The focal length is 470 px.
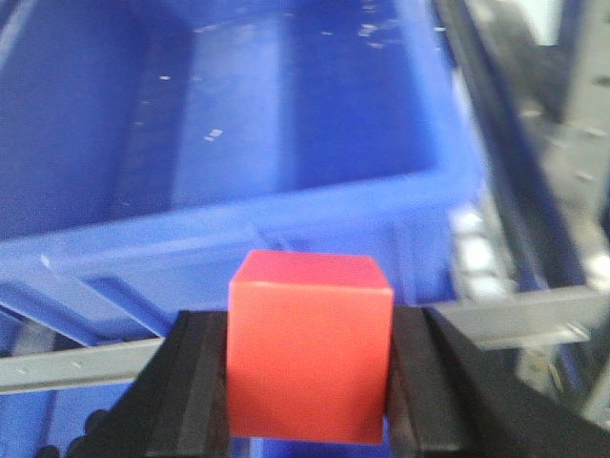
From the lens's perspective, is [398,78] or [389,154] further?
[398,78]

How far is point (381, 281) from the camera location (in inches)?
4.00

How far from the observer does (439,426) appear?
3.35 inches

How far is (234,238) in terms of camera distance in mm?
240

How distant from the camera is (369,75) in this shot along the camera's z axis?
533 mm

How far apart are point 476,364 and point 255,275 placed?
0.047m

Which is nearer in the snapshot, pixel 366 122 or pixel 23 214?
pixel 23 214

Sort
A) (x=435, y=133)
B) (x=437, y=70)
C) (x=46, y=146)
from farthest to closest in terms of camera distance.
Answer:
(x=46, y=146), (x=437, y=70), (x=435, y=133)

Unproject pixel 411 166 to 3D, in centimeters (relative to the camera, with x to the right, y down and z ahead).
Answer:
(10.2, -4.5, 44.9)

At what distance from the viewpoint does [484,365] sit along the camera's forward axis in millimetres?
89

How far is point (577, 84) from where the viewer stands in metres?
0.359

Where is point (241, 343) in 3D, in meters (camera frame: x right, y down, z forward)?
(-0.013, 0.027, 0.098)

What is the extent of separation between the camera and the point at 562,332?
0.368m

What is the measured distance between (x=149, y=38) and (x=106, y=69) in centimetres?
13.7

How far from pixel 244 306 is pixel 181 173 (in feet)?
1.430

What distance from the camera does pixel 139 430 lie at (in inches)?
2.95

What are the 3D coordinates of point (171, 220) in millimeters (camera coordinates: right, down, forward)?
(-74, 4, 261)

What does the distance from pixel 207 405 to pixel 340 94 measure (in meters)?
0.474

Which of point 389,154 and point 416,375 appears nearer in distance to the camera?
point 416,375

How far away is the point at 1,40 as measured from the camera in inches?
16.04

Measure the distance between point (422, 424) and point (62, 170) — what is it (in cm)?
43.7

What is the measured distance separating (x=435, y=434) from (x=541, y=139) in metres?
0.398

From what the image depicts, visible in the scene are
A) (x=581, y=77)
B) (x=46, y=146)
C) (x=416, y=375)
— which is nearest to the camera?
(x=416, y=375)
